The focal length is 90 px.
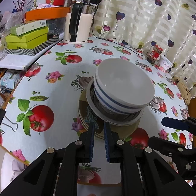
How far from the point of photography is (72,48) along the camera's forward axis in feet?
1.27

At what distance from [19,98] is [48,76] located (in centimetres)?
11.4

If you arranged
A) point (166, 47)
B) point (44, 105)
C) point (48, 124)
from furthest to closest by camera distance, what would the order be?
point (166, 47) → point (44, 105) → point (48, 124)

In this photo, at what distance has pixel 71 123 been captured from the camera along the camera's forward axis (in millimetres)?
193

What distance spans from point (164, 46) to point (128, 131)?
0.75 meters

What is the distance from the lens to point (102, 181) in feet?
0.43

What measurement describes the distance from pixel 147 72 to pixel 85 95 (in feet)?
1.21

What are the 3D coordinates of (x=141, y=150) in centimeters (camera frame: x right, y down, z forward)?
(3.9, 4.8, 6.8)

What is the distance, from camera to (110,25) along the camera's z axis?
0.50m

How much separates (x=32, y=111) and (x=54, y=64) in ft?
0.61

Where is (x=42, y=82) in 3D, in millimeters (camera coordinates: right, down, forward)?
(-164, -47, 237)

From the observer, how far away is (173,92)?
397 millimetres

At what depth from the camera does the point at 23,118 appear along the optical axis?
16.5 cm

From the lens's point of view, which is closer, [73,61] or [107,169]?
[107,169]

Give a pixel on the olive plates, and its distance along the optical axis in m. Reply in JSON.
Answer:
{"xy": [123, 131], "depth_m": 0.173}

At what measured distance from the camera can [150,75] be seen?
1.348 feet

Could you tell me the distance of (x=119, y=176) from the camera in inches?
5.54

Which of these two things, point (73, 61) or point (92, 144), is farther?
point (73, 61)
